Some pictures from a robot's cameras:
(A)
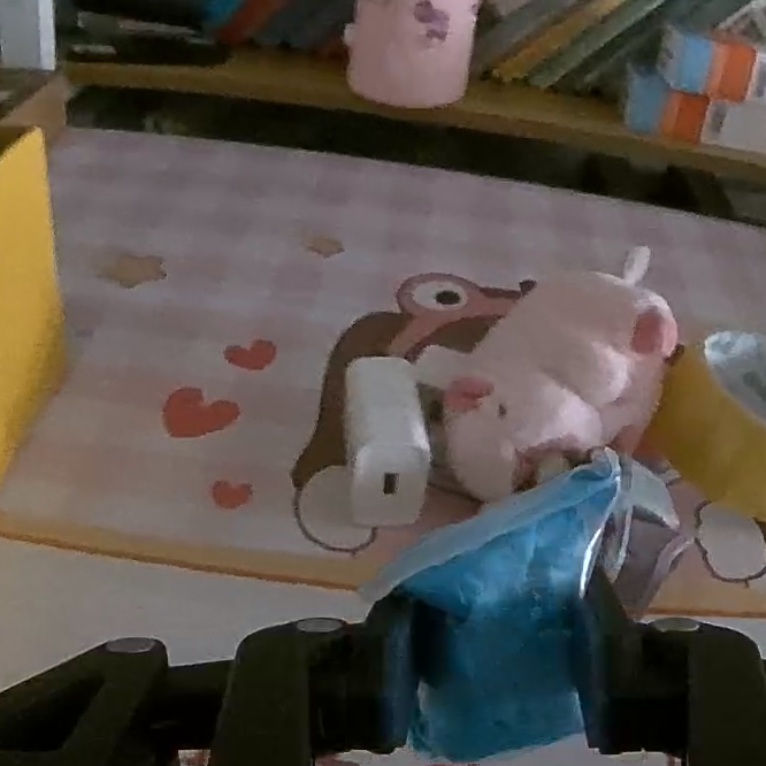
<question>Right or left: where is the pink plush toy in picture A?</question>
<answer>right</answer>
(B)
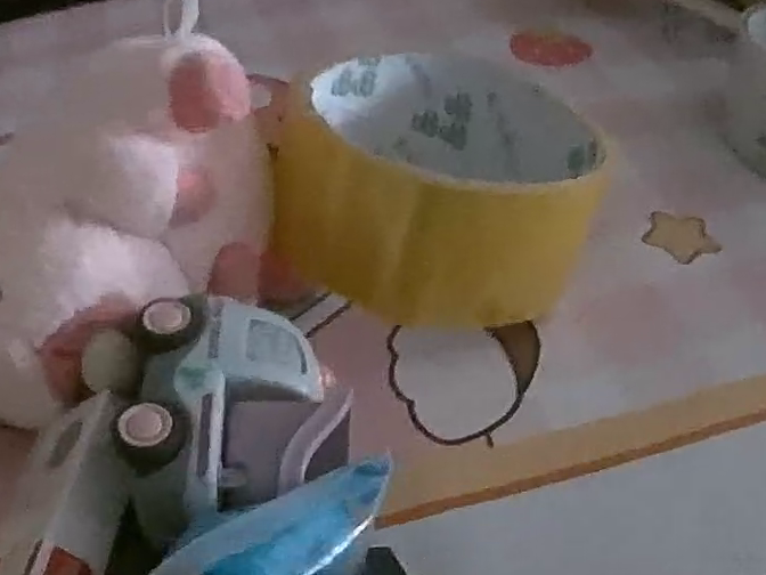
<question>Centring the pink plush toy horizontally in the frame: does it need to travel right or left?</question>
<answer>right</answer>
